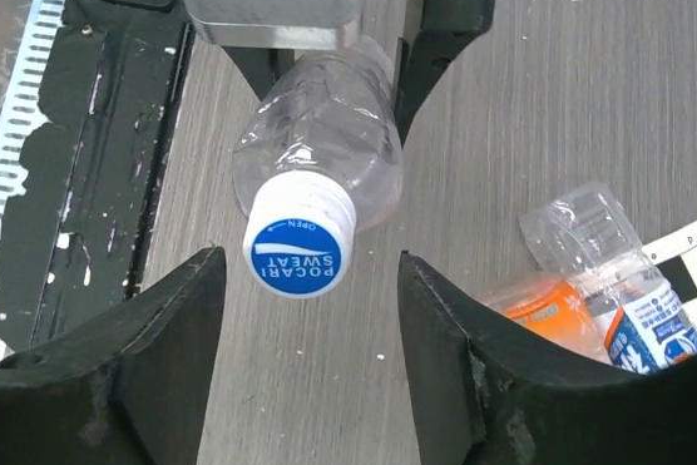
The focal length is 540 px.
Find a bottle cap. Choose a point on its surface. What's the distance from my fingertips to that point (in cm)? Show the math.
Where the fingertips would meet: at (307, 265), depth ≈ 14.9 cm
Bottle cap: at (302, 214), depth ≈ 14.4 cm
Ahead = object depth - fingertip depth = 14.4 - 14.9 = -0.5 cm
Right of the fingertips ≈ -0.1 cm
Down from the fingertips ≈ -1.4 cm
Total distance = √(ahead² + right² + down²) = √((-0.5)² + (-0.1)² + (-1.4)²) = 1.5 cm
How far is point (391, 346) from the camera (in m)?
0.419
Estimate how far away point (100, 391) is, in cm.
7.0
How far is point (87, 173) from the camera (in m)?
0.430
